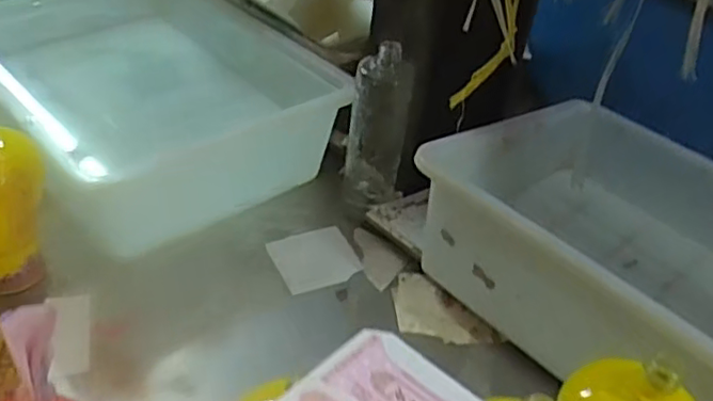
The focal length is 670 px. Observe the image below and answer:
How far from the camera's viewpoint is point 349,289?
810mm

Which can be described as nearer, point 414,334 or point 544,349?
point 544,349

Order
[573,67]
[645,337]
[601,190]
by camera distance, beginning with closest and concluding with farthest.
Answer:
[645,337] → [601,190] → [573,67]

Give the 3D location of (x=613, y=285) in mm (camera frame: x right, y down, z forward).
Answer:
(225, 74, 588)

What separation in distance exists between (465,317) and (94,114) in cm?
57.8

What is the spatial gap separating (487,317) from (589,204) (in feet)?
0.824

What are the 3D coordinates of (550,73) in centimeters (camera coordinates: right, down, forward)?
(30.6, -20.1, 106.0)

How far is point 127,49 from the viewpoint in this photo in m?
1.019

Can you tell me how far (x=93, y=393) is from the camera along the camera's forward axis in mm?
659

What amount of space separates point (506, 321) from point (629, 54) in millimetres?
462

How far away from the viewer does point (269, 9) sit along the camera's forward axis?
3.285 feet

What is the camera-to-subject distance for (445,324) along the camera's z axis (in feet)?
2.569

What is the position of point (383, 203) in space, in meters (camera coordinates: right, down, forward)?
(0.037, 0.004, 0.916)

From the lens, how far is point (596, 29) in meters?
0.965

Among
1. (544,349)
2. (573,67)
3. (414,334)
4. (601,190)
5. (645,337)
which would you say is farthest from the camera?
(573,67)

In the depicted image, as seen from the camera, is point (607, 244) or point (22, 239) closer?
point (22, 239)

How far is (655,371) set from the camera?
474 millimetres

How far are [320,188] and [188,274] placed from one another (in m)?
0.245

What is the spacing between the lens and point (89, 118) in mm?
935

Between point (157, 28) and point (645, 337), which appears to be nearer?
point (645, 337)

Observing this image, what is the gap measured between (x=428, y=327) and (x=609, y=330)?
0.227 metres

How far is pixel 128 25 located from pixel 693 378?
2.961 feet

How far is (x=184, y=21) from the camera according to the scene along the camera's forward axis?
41.02 inches
